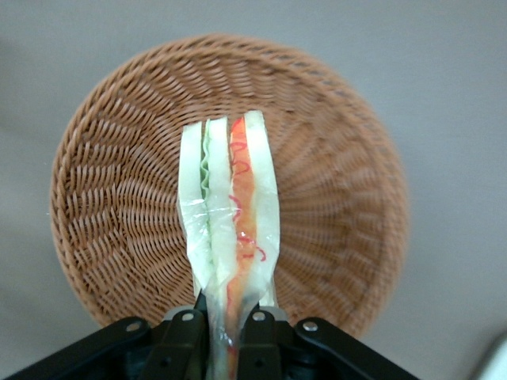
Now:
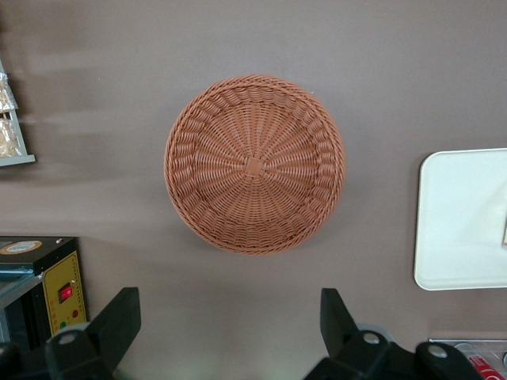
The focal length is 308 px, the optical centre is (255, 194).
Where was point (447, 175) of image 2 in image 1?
out of view
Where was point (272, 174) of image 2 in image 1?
hidden
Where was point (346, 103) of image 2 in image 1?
[432, 181]
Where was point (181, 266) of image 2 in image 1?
[43, 311]
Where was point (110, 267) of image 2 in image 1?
out of view
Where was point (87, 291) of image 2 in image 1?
out of view
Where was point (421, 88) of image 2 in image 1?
out of view
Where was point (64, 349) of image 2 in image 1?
on the gripper
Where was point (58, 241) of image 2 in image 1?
out of view
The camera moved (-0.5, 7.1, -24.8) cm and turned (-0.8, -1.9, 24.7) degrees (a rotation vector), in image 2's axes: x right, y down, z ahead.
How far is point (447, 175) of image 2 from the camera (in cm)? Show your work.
Same point in image 1: out of view, so can't triangulate
Depth ≈ 54.3 cm
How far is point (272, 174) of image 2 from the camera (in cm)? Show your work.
Same point in image 1: hidden, so can't triangulate
Depth ≈ 54.1 cm
